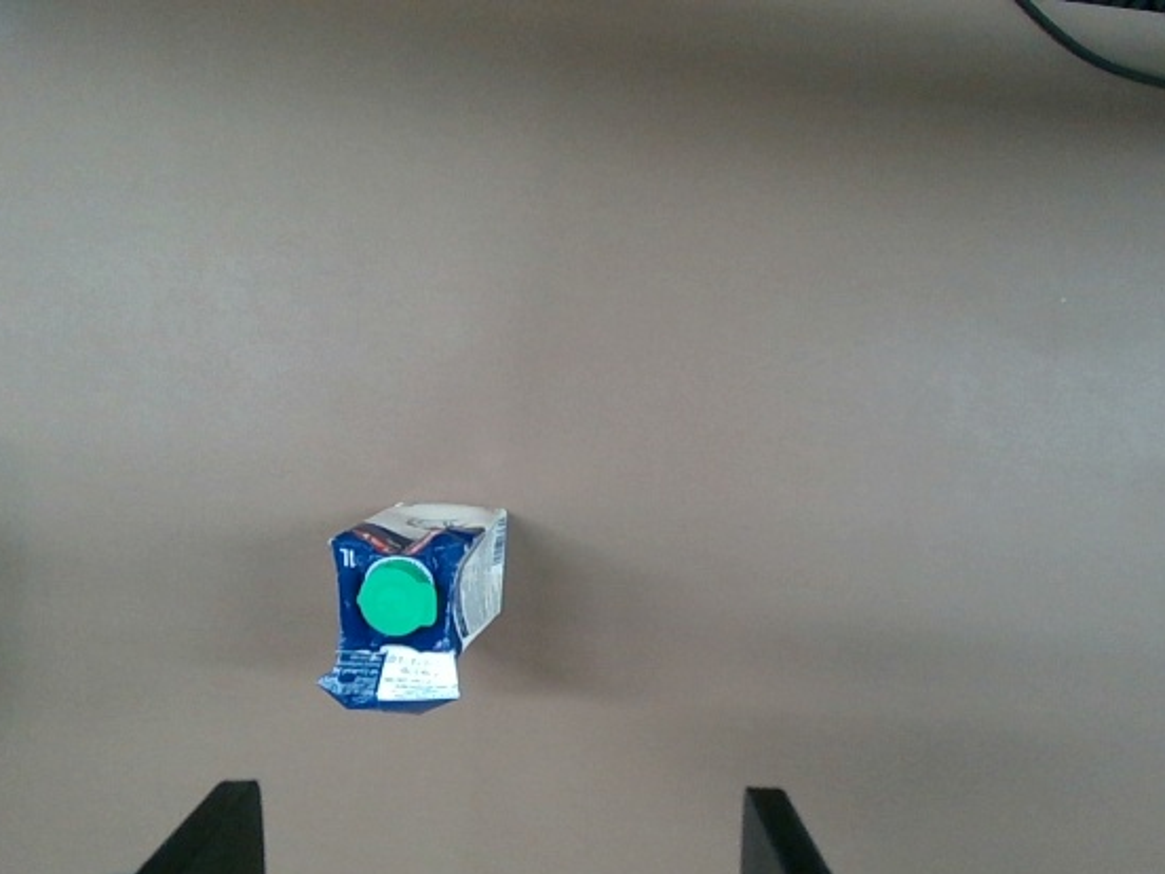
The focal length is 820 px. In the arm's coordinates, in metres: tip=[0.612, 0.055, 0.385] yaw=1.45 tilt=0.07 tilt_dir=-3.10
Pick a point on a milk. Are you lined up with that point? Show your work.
Milk: pixel (404, 609)
Spot straight below the gripper: (549, 570)
Gap right in the picture ~ -0.058 m
Gap up in the picture ~ 0.009 m (measured parallel to the ground, though from here the point appears below the landing spot)
Picture right, in the arm's axes = (cos(yaw), sin(yaw)) = (cos(1.45), sin(1.45)) = (0.121, 0.993)
Picture up, in the arm's axes = (-sin(yaw), cos(yaw)) = (-0.993, 0.121)
Move = gap right * picture right + gap up * picture up = -0.058 * (0.121, 0.993) + 0.009 * (-0.993, 0.121) = (-0.016, -0.057) m
New position = tip + move = (0.612, 0.055) + (-0.016, -0.057) = (0.596, -0.002) m
Length of the move = sqrt((-0.016)**2 + (-0.057)**2) = 0.059 m
Lined up (within 0.02 m)? 0.059 >= 0.02, so no
